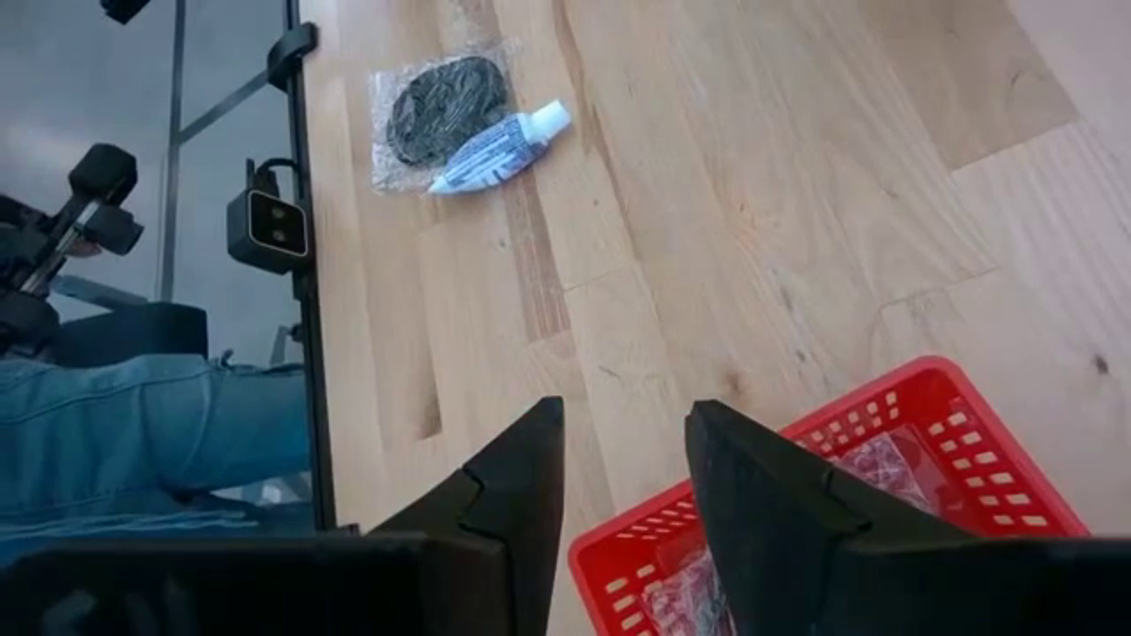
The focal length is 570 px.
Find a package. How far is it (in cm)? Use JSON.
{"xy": [442, 99], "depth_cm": 38.2}
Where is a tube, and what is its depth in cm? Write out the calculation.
Pixel: (508, 147)
Edges: (431, 193), (568, 111)
Size in pixels = sqrt((568 - 431)**2 + (193 - 111)**2) = 160 px
Real size ~ 9.7 cm
Distance = focal length * real size / size in pixels = 570 * 9.7 / 160 = 34.6 cm
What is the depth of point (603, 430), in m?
0.285
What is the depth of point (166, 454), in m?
0.597
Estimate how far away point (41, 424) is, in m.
0.535
